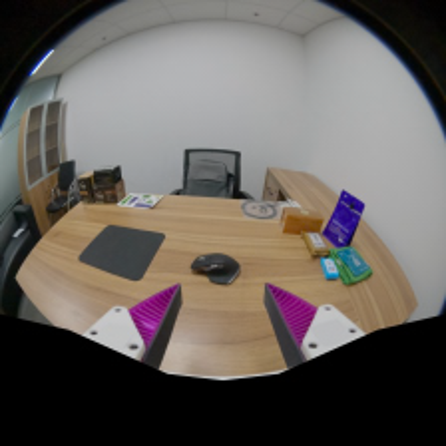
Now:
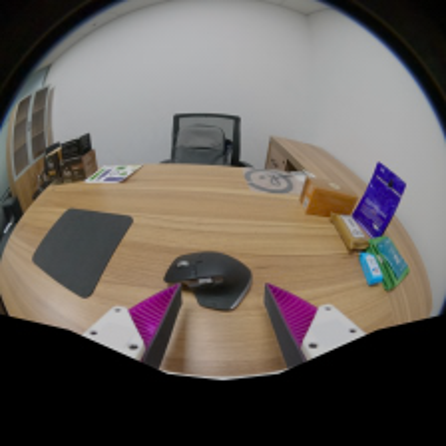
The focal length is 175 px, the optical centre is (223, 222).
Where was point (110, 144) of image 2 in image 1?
[123, 168]
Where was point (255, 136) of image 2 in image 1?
[255, 166]
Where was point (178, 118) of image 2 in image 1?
[188, 152]
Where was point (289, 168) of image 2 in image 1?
[280, 197]
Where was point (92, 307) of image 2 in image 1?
[141, 285]
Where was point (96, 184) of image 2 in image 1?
[128, 208]
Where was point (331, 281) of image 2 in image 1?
[294, 274]
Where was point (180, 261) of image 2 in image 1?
[200, 257]
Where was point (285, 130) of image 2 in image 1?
[282, 159]
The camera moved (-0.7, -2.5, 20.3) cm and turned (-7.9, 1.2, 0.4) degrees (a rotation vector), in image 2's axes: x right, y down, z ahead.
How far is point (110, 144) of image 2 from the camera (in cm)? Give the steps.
Match in image 1: (123, 168)
Lens distortion: too large to triangulate
Depth by eye ≈ 150.7 cm
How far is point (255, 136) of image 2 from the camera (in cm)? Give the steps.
Match in image 1: (255, 166)
Lens distortion: too large to triangulate
Depth by eye ≈ 153.9 cm
